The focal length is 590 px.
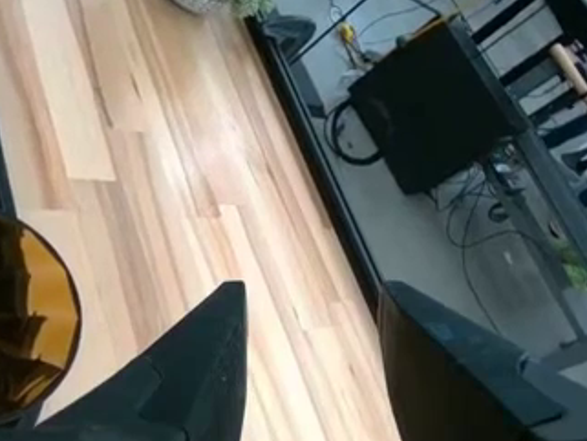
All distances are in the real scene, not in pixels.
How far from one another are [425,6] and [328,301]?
411.4 centimetres

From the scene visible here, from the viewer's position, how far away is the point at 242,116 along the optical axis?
0.618m

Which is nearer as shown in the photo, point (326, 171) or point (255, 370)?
point (255, 370)

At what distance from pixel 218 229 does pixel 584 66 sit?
2.834 metres

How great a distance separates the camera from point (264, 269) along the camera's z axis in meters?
0.525

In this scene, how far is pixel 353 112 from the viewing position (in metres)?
2.755

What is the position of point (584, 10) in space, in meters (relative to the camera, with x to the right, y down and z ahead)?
(1.429, -1.039, 2.957)

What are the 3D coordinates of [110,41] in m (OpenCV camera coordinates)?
(-0.166, -0.163, 0.526)

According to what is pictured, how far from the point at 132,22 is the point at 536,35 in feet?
10.735

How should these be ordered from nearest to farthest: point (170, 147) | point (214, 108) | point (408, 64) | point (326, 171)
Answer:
point (170, 147) < point (214, 108) < point (326, 171) < point (408, 64)

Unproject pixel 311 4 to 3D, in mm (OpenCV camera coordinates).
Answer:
(95, -1169, 3187)

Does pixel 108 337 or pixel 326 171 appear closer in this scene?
pixel 108 337

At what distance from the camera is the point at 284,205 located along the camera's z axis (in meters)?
0.592

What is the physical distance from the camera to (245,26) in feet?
2.346

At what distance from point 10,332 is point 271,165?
0.374 meters

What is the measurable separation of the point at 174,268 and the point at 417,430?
1.239 ft

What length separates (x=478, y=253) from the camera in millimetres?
3069

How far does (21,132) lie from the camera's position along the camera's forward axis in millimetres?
410

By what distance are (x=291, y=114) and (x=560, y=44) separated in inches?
107.39

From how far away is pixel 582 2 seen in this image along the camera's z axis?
9.667ft

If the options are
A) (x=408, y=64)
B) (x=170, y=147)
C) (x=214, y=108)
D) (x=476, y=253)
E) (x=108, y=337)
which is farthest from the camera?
(x=476, y=253)

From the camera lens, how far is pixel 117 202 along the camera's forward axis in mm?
443

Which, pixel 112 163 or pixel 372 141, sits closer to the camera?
pixel 112 163
